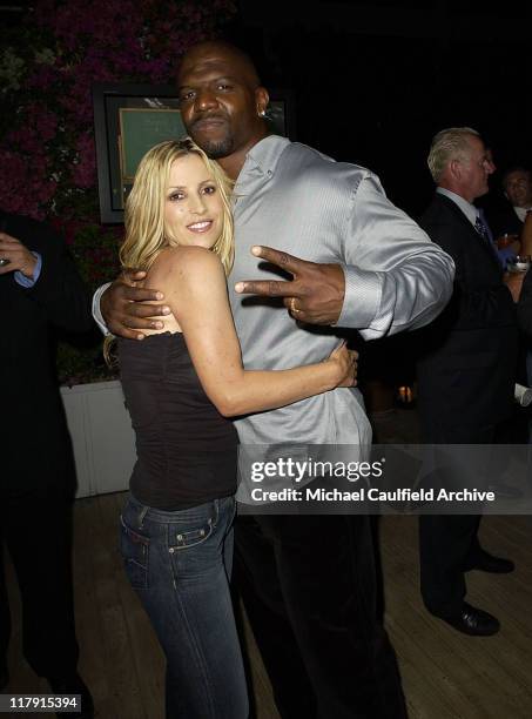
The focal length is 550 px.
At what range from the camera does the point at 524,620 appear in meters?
2.59

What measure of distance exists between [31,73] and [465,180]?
322 cm

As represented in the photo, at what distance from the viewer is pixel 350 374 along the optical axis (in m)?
1.53

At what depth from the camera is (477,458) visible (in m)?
2.52

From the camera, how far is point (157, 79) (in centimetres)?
426

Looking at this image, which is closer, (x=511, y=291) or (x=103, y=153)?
(x=511, y=291)

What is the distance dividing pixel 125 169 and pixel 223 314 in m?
3.30

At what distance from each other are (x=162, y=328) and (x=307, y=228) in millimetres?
456

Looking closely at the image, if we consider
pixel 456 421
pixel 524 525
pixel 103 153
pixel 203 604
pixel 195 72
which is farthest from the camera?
pixel 103 153

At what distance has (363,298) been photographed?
1.11 metres

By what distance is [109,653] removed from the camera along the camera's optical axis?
2.55m

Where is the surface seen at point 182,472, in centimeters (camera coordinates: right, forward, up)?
(-21, 141, -29)

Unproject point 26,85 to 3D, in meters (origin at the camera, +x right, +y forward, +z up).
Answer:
(-1.73, 4.00, 1.98)

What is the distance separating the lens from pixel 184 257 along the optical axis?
1.34 meters

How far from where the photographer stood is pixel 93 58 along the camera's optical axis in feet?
13.4

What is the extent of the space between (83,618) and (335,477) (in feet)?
6.46

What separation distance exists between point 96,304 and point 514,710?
7.04 ft

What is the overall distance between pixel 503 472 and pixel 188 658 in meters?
3.22

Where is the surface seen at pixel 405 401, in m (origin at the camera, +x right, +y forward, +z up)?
(1.46, 5.77, -0.43)

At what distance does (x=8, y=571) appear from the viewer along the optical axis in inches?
131

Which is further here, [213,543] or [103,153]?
[103,153]

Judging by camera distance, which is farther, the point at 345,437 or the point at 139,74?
the point at 139,74

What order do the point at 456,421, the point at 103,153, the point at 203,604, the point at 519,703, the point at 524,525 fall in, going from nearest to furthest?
the point at 203,604 < the point at 519,703 < the point at 456,421 < the point at 524,525 < the point at 103,153
